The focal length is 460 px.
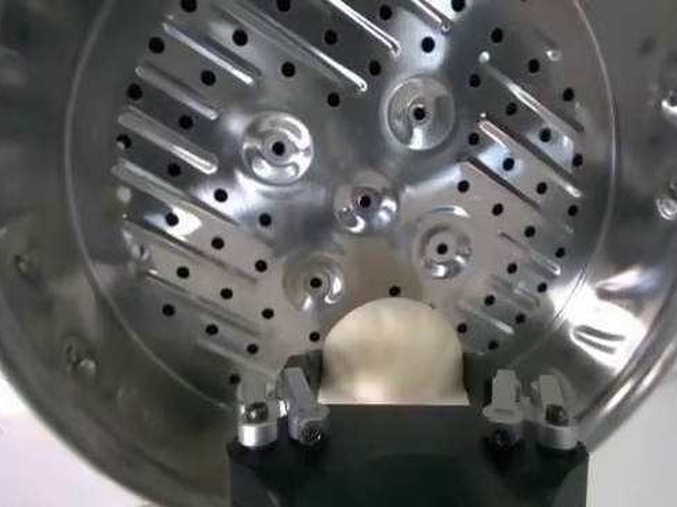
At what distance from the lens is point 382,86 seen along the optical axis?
22.0cm

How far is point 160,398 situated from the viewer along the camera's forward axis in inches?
9.07

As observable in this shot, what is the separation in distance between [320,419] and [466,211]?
0.142m

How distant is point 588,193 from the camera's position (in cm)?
24.5

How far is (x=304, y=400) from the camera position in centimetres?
16.2

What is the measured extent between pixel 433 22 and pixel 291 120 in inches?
3.21

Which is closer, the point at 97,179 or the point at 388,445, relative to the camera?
the point at 388,445

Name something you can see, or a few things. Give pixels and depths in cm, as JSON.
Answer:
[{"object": "baozi", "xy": [389, 352], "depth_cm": 23.0}, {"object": "steamer floor", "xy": [339, 153], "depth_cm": 23.0}]

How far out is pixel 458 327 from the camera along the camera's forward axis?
267 millimetres

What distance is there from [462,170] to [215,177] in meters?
0.125

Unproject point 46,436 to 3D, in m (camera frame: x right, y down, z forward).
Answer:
(-0.257, 0.161, 0.418)

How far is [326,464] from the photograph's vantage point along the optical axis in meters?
0.136

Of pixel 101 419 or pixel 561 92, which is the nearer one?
pixel 101 419

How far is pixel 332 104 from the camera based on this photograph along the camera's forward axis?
0.738 ft

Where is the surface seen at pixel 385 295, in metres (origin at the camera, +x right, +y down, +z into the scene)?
(0.027, 0.023, 0.254)

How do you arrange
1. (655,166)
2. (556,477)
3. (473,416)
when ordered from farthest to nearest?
(655,166) > (473,416) > (556,477)

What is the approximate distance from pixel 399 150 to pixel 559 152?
0.088 metres

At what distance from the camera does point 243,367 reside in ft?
0.855
